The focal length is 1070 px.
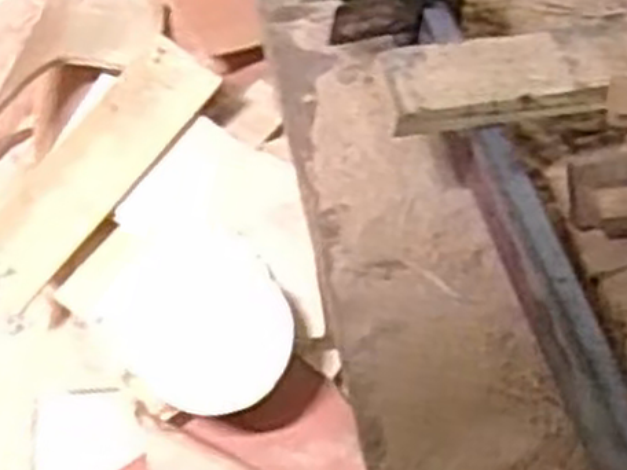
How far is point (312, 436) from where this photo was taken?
132.9cm

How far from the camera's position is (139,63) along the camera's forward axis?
1.525 metres

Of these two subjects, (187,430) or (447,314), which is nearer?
(447,314)

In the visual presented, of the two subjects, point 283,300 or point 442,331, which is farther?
point 283,300

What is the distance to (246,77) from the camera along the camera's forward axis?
5.038 feet

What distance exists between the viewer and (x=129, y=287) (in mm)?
1428

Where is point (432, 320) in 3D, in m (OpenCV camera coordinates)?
(0.080, 0.057, 0.712)

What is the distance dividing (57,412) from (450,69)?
0.895 metres

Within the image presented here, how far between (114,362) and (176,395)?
0.112 metres

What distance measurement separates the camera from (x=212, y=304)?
1.372 m

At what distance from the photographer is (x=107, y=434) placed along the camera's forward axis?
53.77 inches

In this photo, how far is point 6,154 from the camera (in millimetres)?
1577

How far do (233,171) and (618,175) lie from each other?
2.603ft

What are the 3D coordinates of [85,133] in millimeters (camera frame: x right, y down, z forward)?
(-321, -143, 1528)

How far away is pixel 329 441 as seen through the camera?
1.326m

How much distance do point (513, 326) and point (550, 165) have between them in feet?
0.438

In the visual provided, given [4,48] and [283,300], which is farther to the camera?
[4,48]

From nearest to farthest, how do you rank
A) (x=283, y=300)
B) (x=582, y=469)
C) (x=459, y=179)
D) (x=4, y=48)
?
(x=582, y=469)
(x=459, y=179)
(x=283, y=300)
(x=4, y=48)

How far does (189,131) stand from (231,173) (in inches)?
3.69

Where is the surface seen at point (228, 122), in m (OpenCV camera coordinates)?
(-0.117, -0.156, 1.493)

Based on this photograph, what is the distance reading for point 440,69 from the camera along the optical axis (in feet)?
2.281

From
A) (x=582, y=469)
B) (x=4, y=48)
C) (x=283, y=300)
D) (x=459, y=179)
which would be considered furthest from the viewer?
(x=4, y=48)

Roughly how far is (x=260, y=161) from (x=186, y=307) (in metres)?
0.220
